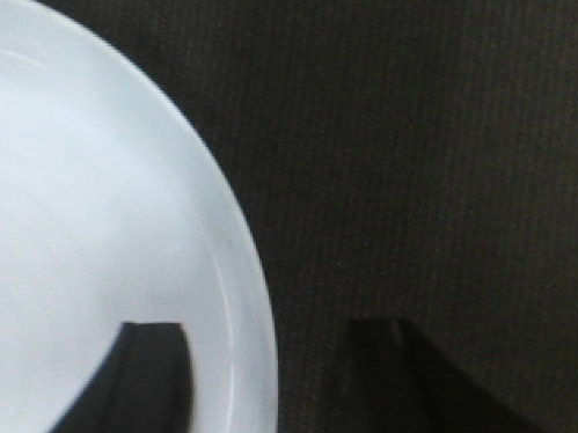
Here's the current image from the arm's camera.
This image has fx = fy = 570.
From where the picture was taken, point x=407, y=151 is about 0.15 m away.
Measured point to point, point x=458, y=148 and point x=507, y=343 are 0.05 m apart.
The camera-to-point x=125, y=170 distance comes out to 0.14 m.
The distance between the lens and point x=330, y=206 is 0.14 m.
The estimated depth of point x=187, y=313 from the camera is 0.14 m.
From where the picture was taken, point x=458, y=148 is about 0.15 m away.
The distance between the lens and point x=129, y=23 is 0.14 m.
